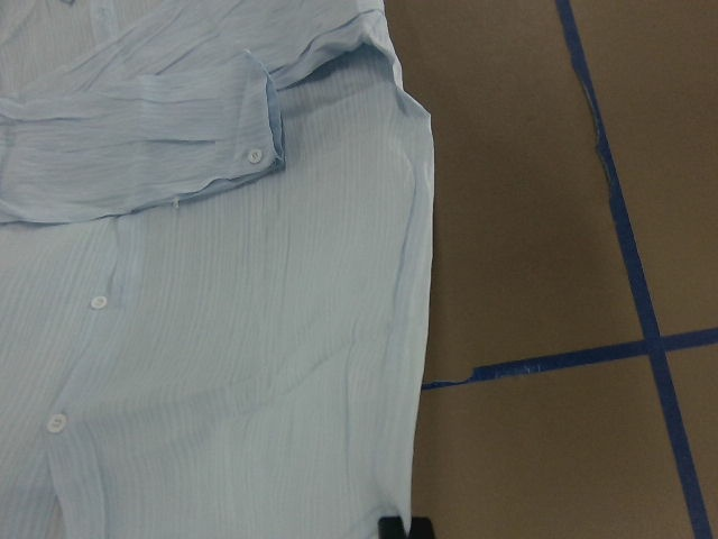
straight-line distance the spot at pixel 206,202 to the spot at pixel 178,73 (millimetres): 123
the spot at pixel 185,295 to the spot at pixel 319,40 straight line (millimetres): 215
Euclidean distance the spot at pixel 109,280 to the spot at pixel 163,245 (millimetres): 46
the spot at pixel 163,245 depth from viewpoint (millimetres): 389
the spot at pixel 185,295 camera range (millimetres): 378
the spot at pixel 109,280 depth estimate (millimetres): 385
